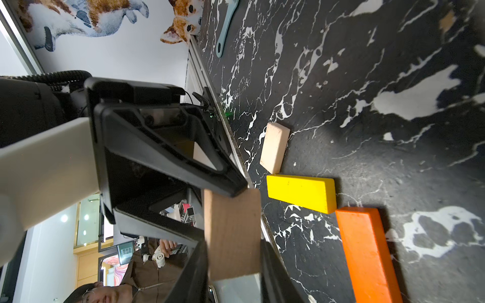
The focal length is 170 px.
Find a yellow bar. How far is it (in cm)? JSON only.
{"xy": [307, 192], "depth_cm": 18.0}
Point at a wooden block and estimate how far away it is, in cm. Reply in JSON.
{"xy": [369, 263], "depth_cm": 13.3}
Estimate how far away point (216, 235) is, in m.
0.085
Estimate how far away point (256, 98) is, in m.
0.268
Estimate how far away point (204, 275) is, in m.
0.070
